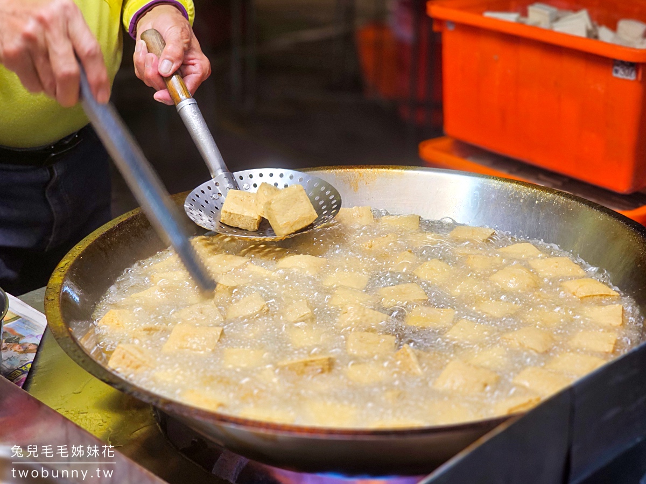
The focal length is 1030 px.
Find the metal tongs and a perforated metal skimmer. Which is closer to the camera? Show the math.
Metal tongs: pixel (145, 183), depth ~ 99.5 cm
Perforated metal skimmer: pixel (225, 180), depth ~ 119.9 cm
Depths: 99.5 < 119.9
Answer: metal tongs
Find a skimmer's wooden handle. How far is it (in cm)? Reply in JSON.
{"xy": [174, 79], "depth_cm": 119.4}
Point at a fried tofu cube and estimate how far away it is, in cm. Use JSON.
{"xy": [465, 378], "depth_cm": 94.6}
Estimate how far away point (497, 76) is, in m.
1.523
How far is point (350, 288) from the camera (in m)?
1.125
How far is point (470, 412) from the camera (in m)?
0.924
